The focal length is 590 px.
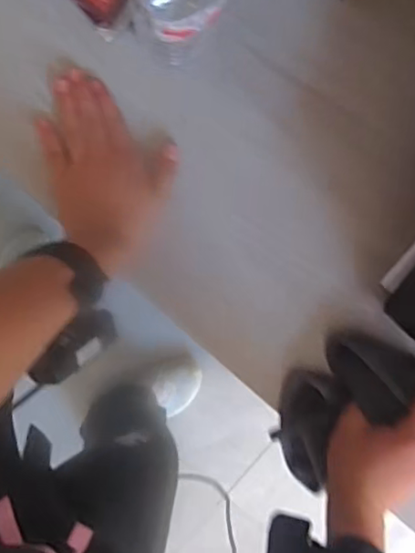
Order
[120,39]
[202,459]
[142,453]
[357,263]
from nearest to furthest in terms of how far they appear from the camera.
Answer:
[120,39] → [357,263] → [142,453] → [202,459]

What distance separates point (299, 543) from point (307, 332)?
178mm

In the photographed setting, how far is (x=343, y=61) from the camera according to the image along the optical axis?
0.546 m

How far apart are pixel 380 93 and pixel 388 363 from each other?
253mm

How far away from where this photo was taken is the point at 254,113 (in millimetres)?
547

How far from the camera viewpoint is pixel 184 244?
0.551 metres

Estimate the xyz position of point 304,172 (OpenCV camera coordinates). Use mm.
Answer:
(94, -101, 565)

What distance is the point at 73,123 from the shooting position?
0.507 meters

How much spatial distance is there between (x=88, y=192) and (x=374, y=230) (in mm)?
269

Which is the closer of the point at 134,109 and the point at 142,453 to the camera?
the point at 134,109

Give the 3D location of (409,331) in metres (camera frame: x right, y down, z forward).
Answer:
(0.182, 0.048, 0.532)

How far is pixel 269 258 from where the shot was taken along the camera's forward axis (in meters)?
0.569

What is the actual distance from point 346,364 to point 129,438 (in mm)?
403

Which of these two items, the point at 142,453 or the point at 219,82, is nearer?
the point at 219,82

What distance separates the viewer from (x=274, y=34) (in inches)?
20.78

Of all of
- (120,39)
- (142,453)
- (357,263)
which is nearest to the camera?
(120,39)

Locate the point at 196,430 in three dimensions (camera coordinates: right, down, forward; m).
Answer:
(-0.021, 0.314, 1.248)

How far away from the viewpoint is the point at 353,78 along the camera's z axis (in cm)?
55.0

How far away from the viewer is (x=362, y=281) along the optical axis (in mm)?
558

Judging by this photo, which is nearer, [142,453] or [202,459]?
[142,453]

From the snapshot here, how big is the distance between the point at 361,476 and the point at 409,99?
0.345 meters

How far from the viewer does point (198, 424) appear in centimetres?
125.1

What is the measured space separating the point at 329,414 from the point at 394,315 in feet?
0.351
